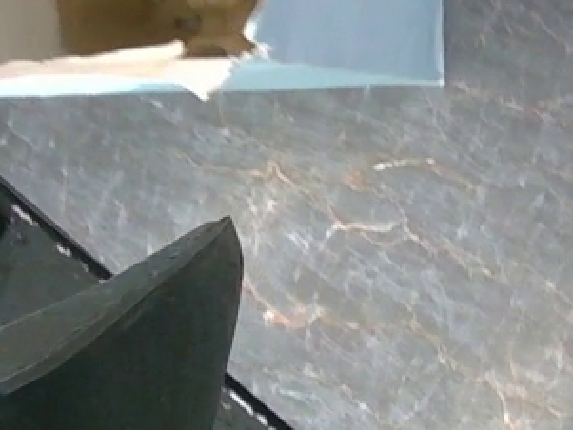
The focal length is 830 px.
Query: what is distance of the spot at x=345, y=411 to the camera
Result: around 18.6 in
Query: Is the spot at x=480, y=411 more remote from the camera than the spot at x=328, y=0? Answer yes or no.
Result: yes
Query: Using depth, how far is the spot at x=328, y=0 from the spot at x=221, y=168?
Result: around 9.5 in
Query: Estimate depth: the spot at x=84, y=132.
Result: around 19.9 in
